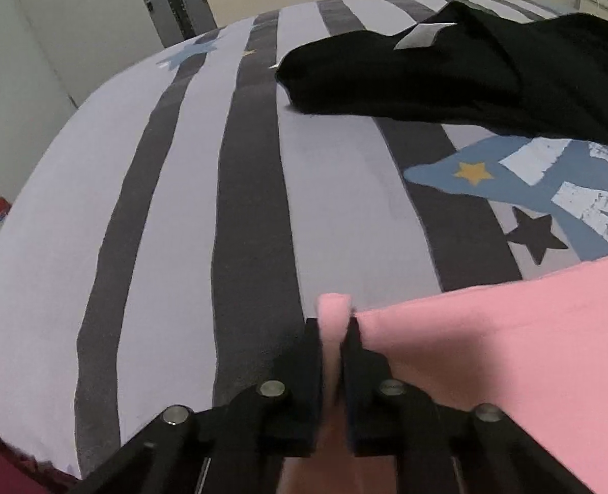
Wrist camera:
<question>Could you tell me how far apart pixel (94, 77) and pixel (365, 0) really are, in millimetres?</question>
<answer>approx 1835 millimetres</answer>
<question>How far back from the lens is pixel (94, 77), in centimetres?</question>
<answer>Roughly 138.5 centimetres from the viewpoint.</answer>
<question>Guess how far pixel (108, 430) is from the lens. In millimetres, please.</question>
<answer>About 120 millimetres from the camera.</answer>
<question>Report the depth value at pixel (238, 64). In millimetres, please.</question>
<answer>Roughly 304 millimetres from the viewpoint.</answer>
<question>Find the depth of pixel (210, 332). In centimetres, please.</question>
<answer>Roughly 13.9 centimetres.</answer>
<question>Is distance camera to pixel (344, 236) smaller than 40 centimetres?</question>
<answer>yes</answer>
